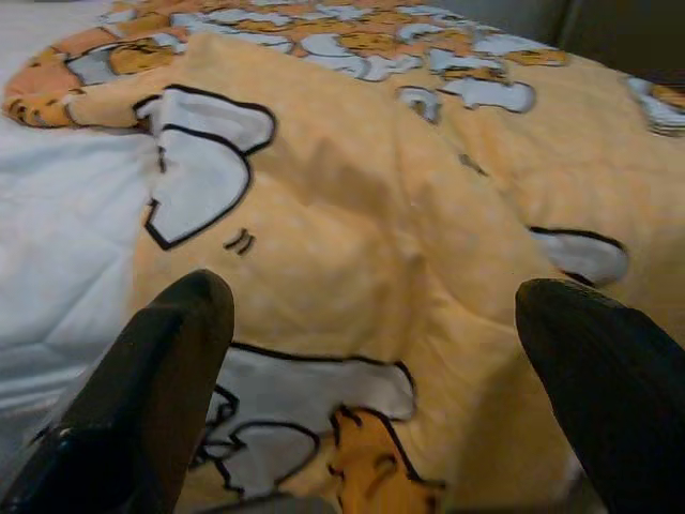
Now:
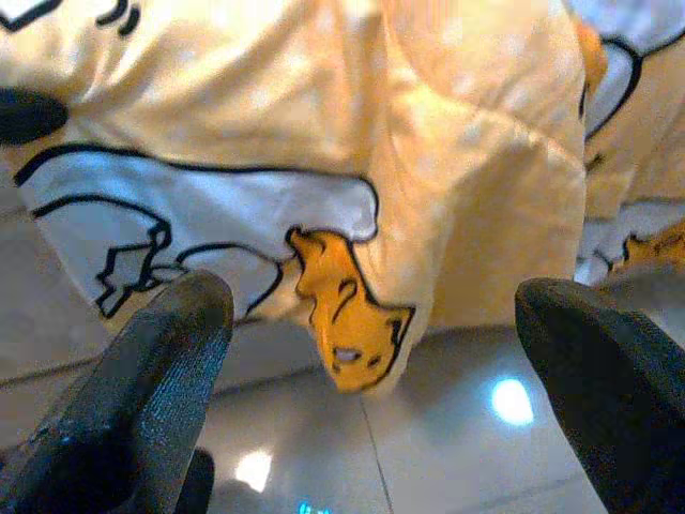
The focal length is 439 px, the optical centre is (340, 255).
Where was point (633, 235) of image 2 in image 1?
hidden
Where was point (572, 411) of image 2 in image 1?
on the gripper
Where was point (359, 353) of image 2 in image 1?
out of view
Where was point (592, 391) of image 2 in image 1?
on the gripper
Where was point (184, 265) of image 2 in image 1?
[237, 437]
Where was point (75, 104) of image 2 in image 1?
hidden
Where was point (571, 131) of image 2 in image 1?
hidden
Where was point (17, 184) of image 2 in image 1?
hidden
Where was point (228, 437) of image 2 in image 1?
out of view
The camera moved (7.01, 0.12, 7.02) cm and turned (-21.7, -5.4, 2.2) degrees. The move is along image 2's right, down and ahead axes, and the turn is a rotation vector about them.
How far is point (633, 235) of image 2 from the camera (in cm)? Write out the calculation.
Same point in image 1: hidden, so can't triangulate
Estimated depth ≈ 47.7 cm
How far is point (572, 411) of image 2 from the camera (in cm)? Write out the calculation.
Same point in image 1: it moves with the camera, so can't triangulate
Estimated depth ≈ 8.4 cm
